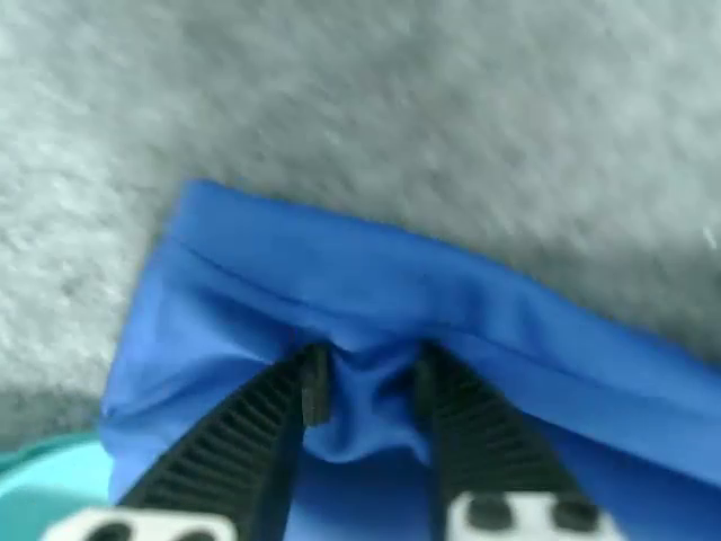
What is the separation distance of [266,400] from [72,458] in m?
0.063

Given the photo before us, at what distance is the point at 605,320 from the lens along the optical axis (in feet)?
0.378

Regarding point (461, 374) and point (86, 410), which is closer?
point (461, 374)

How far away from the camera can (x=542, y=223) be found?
11.8cm

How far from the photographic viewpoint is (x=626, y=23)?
101mm

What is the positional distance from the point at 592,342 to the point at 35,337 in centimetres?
13.5

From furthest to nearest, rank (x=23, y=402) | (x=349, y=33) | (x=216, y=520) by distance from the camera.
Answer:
(x=23, y=402) > (x=349, y=33) > (x=216, y=520)

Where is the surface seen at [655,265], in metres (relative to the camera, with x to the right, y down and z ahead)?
(0.071, -0.002, 0.122)

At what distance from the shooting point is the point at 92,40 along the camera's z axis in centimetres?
10.1

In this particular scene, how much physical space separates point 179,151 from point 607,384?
0.358 ft

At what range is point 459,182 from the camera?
114mm

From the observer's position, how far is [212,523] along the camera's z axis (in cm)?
7.2

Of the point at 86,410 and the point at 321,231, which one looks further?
the point at 86,410

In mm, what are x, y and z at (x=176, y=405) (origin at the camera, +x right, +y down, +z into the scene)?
(-43, 31, 120)

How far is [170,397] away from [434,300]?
0.066 meters

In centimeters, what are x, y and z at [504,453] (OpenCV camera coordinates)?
(2.6, 3.2, 9.0)

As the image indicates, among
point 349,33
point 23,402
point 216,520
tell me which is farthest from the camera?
point 23,402

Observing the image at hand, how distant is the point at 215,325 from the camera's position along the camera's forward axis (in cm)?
11.5

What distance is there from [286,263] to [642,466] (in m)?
0.094

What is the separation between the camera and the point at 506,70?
4.13 inches

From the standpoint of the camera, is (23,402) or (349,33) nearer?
(349,33)

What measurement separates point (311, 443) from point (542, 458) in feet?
0.188

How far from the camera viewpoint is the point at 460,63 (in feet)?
0.342
